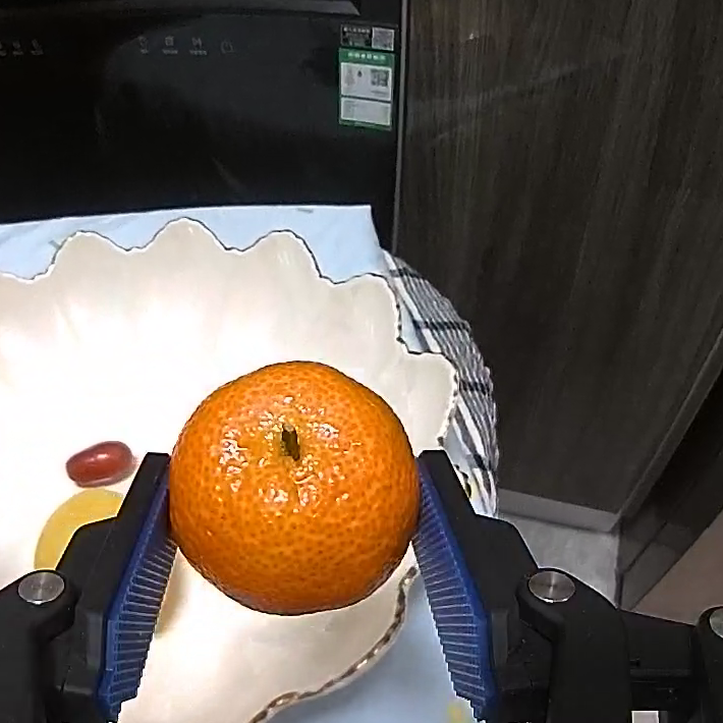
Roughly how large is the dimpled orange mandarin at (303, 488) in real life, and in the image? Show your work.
True span: about 4.2 cm
Edges: (169, 488), (419, 488)
Span in pixels = 419 - 169 = 250 px
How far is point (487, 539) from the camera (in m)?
0.085
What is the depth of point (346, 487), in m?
0.094
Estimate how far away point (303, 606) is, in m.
0.095
